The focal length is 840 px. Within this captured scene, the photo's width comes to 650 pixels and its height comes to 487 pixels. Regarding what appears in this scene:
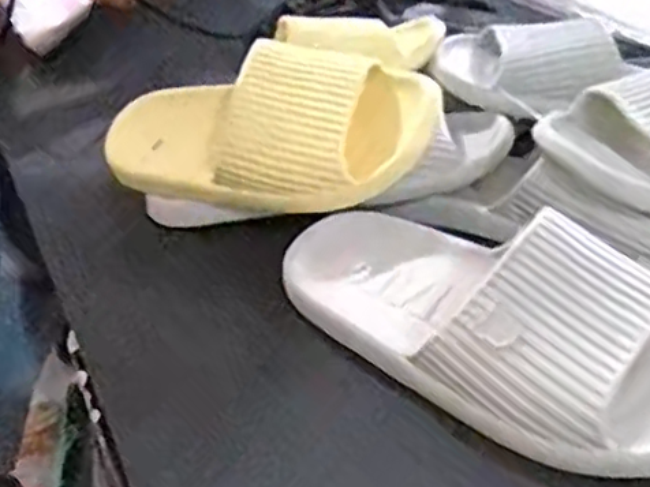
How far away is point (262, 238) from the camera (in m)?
0.64

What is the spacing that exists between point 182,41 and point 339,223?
51.9 cm

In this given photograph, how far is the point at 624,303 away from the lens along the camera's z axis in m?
0.42

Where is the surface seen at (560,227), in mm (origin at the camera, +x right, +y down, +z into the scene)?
(124, -9, 444)

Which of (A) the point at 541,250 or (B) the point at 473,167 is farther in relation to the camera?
(B) the point at 473,167

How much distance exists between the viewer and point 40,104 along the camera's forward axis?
931mm

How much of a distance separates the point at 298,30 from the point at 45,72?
0.40 metres

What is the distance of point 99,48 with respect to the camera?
993mm

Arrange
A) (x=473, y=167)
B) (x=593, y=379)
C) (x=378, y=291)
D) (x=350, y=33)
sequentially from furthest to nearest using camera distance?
(x=350, y=33), (x=473, y=167), (x=378, y=291), (x=593, y=379)

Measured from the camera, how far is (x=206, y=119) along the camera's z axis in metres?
0.66

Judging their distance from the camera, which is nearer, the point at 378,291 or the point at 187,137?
the point at 378,291

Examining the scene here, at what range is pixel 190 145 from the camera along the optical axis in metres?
0.67

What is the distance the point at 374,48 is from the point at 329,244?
205 mm

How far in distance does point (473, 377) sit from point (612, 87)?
25.1 centimetres

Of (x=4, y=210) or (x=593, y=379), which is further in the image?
(x=4, y=210)

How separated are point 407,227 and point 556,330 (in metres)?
0.15

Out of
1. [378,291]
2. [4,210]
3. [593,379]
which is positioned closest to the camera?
[593,379]

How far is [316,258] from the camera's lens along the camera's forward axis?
54.7cm

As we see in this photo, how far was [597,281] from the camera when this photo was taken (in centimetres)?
42.8

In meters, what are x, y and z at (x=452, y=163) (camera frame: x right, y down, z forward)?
(0.092, -0.058, 0.609)

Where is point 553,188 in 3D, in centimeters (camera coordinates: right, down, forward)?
(14.8, -3.5, 54.7)

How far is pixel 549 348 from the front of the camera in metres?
0.42

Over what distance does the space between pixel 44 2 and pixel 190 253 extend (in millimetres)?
428
